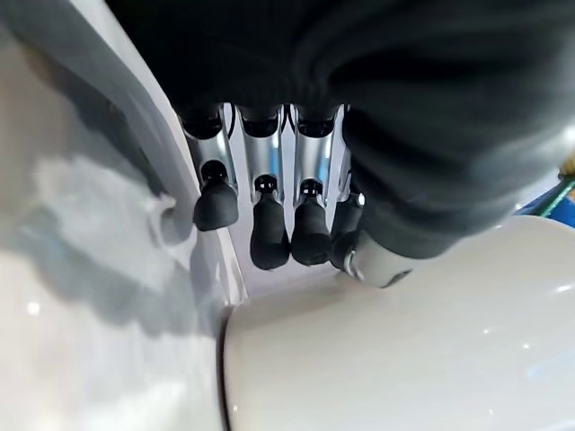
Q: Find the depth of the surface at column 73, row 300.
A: The depth is 6.2 cm.
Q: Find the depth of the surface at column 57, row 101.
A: The depth is 7.2 cm.
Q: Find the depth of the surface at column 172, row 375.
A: The depth is 9.5 cm.
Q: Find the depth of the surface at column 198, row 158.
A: The depth is 11.8 cm.
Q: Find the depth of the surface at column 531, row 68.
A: The depth is 4.2 cm.
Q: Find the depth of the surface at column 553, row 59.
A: The depth is 4.1 cm.
